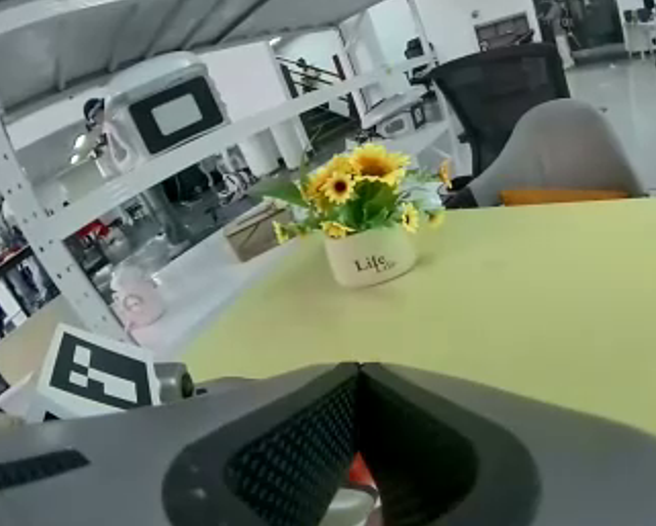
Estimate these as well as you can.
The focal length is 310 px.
- camera depth of the point at [321, 297]: 44.2 centimeters
- camera depth of the point at [213, 273]: 94.7 centimeters
- depth at the point at [469, 19]: 374.8 centimeters
- the point at [393, 117] z-depth: 162.0 centimeters
- further back: the point at [381, 50] or the point at [520, 295]: The point at [381, 50]
- the point at [452, 281] z distance from camera: 35.7 centimeters
- range the point at [469, 19] to the point at [393, 117]: 420.0 centimeters
- Euclidean distance the point at [520, 295] to the point at [452, 281]: 8.4 centimeters
